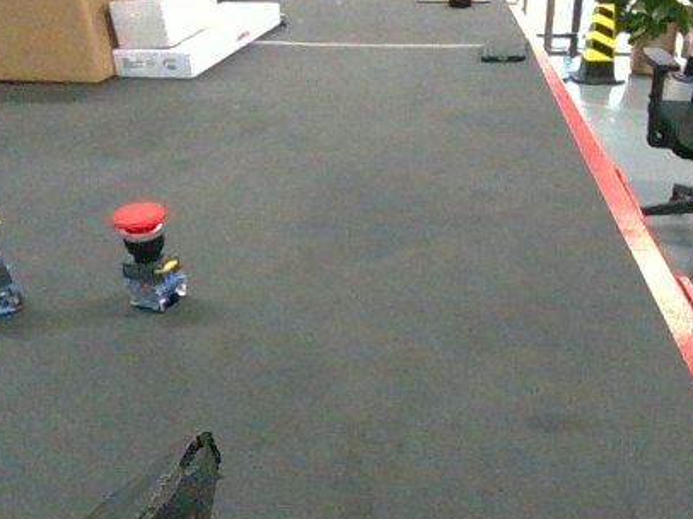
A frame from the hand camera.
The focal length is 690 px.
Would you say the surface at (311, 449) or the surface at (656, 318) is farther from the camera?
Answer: the surface at (656, 318)
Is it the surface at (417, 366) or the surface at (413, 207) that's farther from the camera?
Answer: the surface at (413, 207)
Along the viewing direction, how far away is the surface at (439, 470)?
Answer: 388 millimeters
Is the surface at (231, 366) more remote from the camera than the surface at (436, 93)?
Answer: no
